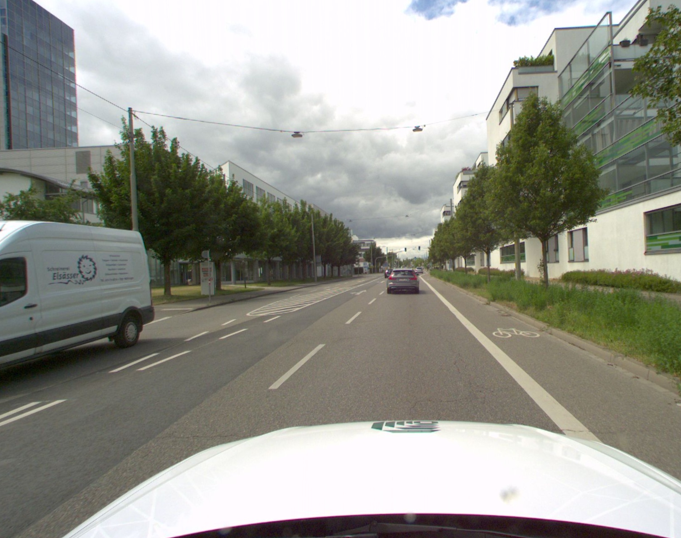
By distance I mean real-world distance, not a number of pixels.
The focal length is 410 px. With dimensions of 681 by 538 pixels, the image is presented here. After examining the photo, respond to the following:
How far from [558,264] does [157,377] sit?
31.8 metres

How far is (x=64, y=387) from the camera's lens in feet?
21.6

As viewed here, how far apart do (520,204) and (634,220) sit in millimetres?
11407

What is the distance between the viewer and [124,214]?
27.7m

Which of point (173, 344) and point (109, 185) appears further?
point (109, 185)

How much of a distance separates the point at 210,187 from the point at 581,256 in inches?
1027

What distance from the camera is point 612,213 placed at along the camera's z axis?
21879 mm

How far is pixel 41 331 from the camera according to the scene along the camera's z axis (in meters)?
7.70

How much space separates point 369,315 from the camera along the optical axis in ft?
41.2

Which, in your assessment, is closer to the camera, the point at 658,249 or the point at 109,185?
the point at 658,249

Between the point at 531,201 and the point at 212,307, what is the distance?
16244 millimetres

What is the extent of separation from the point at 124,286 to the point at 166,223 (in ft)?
58.0

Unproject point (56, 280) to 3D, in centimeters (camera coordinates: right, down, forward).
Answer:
(-502, 21, 818)

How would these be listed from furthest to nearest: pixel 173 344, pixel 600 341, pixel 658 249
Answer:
pixel 658 249 > pixel 173 344 > pixel 600 341

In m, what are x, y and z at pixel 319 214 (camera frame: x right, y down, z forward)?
(-3.13, -9.20, 70.96)

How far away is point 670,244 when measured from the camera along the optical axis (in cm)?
1692

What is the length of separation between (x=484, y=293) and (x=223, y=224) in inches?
726

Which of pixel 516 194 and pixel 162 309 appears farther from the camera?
pixel 516 194

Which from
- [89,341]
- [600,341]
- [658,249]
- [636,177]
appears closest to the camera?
[600,341]

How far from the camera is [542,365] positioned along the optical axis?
5.67 meters

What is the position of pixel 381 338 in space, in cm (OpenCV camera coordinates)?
(88, 144, 848)

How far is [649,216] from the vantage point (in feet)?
61.0

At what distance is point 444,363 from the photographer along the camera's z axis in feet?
20.0
